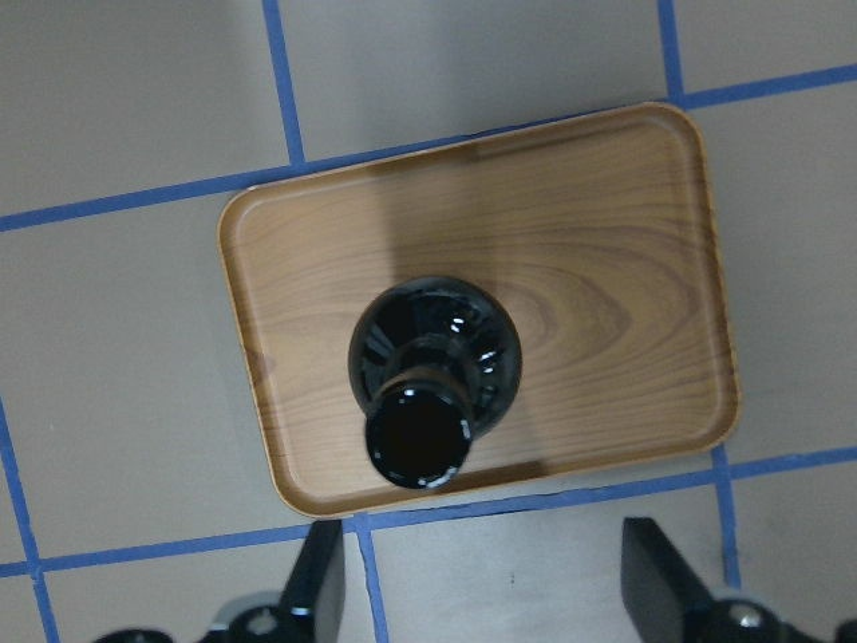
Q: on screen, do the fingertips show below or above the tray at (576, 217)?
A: Below.
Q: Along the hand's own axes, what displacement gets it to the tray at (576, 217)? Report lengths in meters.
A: right by 0.079, then up by 0.100, then forward by 0.246
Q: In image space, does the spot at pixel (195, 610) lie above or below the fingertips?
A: Below.
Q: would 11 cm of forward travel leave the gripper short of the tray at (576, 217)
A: Yes.
